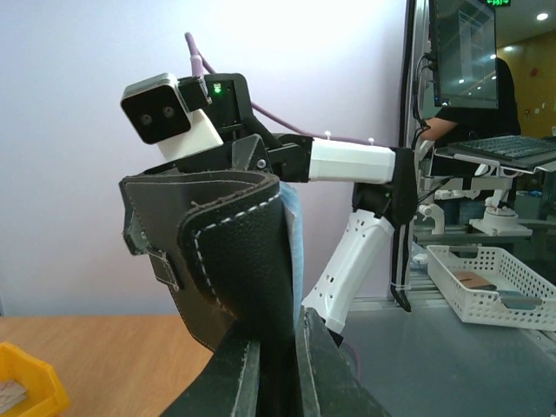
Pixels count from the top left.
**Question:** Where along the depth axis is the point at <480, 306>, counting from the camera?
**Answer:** Close to 72.0 centimeters.

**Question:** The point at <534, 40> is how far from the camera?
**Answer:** That's 440.5 centimeters.

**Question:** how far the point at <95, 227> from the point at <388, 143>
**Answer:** Approximately 70.6 centimeters.

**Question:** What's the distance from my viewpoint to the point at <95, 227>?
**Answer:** 79.6 centimeters from the camera.

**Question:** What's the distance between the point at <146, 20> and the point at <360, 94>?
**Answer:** They're about 47.5 centimeters apart.

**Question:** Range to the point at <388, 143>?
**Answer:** I'd say 76.8 centimeters.

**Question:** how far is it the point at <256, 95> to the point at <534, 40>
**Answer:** 537.5 centimeters or so.

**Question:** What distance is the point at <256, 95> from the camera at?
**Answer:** It's roughly 73.8 centimeters from the lens.

